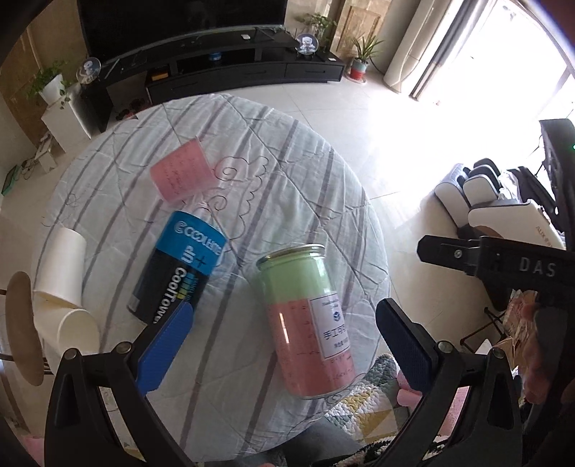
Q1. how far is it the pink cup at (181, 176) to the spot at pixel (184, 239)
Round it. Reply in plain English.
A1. 0.08 m

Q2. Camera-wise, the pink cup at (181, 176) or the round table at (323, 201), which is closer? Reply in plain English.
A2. The pink cup sits closer.

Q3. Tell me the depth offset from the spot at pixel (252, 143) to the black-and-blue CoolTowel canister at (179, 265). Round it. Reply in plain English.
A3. That's about -0.13 m.

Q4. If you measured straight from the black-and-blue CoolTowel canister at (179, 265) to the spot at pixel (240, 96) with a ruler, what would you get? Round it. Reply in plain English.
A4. ~1.62 m

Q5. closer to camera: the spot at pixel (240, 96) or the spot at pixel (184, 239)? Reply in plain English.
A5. The spot at pixel (184, 239), by the look of it.

